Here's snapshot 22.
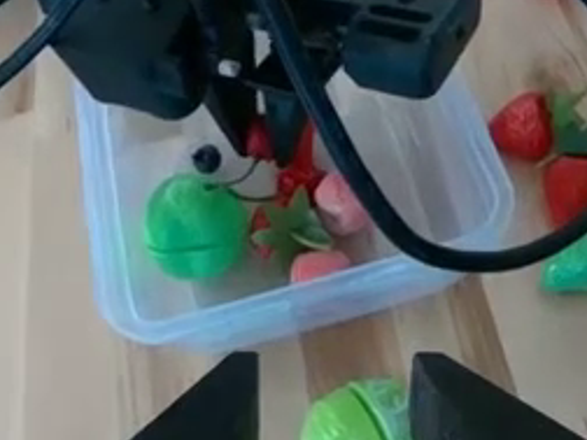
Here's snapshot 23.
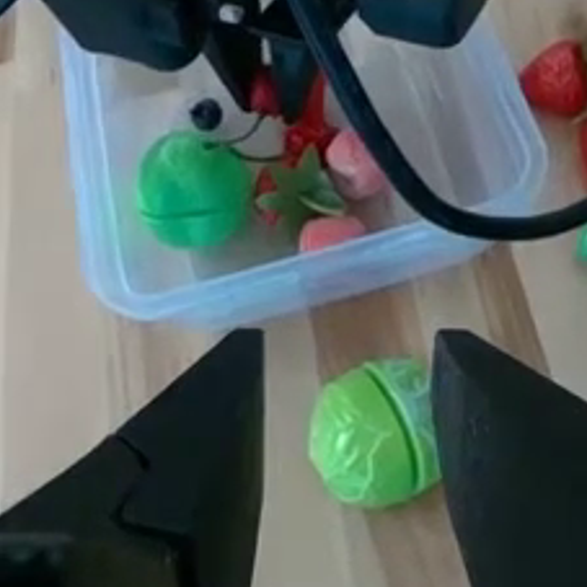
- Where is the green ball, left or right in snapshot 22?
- left
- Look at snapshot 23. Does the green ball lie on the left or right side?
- left
